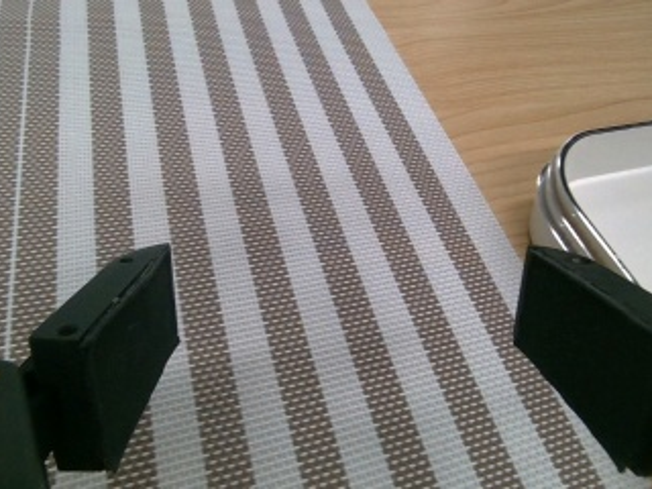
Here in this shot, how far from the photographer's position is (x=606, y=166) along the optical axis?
0.176 m

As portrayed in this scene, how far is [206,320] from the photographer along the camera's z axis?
128mm

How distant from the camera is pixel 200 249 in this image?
14.1 cm

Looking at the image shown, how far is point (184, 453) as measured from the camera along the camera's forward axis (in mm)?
109

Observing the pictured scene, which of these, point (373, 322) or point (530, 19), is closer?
point (373, 322)

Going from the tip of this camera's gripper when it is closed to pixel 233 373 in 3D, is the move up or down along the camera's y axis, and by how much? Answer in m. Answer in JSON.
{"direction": "down", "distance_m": 0.028}

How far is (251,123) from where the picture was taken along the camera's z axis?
0.572 ft

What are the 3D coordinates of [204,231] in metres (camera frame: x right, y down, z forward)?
(-0.040, -0.004, 0.144)

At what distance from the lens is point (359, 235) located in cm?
15.4

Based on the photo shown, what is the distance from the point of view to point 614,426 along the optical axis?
0.239 ft

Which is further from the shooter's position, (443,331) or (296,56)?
(296,56)

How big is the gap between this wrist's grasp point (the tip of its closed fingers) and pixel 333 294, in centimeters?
2.8

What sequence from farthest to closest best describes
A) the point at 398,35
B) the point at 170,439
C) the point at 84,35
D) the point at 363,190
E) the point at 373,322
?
the point at 398,35
the point at 84,35
the point at 363,190
the point at 373,322
the point at 170,439

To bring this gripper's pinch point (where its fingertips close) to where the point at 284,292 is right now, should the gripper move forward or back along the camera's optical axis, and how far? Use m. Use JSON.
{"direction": "forward", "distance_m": 0.024}

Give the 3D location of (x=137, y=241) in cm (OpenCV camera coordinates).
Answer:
(-6.0, -0.1, 13.8)

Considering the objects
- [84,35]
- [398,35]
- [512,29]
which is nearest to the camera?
[84,35]

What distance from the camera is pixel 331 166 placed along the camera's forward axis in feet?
0.555

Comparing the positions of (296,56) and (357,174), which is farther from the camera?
(296,56)

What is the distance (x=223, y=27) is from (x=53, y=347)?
7.33 inches

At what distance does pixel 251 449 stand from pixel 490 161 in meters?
0.143

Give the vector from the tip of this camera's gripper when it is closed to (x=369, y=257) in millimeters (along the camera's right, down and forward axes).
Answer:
(10, -3, 36)

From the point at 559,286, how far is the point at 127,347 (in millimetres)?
79

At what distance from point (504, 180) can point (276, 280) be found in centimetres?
10.4

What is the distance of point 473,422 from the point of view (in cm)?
12.6

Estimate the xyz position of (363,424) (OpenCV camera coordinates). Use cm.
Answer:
(1.0, 4.9, 12.0)

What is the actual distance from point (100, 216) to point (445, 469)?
12.7cm

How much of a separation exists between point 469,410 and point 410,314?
0.105 feet
